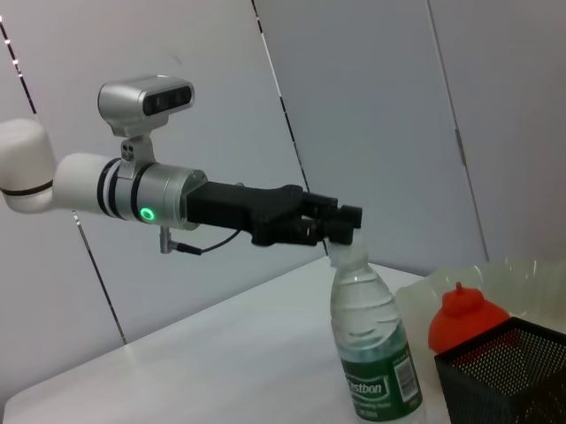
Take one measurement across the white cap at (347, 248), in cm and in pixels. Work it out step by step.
Actual size ≈ 3.1 cm
Edges: (329, 252), (364, 245)
Apparent size = √((364 − 329)² + (252 − 245)²) = 36 px
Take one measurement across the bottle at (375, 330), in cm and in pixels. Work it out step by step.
Actual size ≈ 5.8 cm
Edges: (335, 341), (401, 324)
Apparent size = √((401 − 335)² + (341 − 324)²) = 68 px
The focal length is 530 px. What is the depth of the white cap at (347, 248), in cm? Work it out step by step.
Depth = focal length × actual size / apparent size = 530 × 3.1 / 36 = 45.6 cm
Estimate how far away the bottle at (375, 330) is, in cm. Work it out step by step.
Depth = focal length × actual size / apparent size = 530 × 5.8 / 68 = 45.2 cm
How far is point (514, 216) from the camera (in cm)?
62.7
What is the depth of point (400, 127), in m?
0.74
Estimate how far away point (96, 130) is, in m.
0.86
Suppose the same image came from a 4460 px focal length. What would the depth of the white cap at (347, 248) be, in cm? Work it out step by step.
Depth = focal length × actual size / apparent size = 4460 × 3.1 / 36 = 384.1 cm
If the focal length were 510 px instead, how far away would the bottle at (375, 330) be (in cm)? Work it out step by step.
Depth = focal length × actual size / apparent size = 510 × 5.8 / 68 = 43.5 cm
